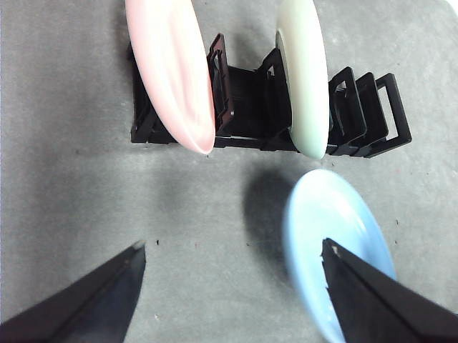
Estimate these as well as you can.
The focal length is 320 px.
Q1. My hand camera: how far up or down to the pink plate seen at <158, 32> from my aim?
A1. 0.083 metres up

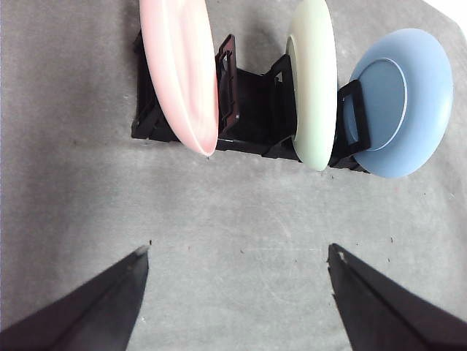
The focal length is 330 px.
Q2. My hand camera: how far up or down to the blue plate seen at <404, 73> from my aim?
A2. 0.047 metres up

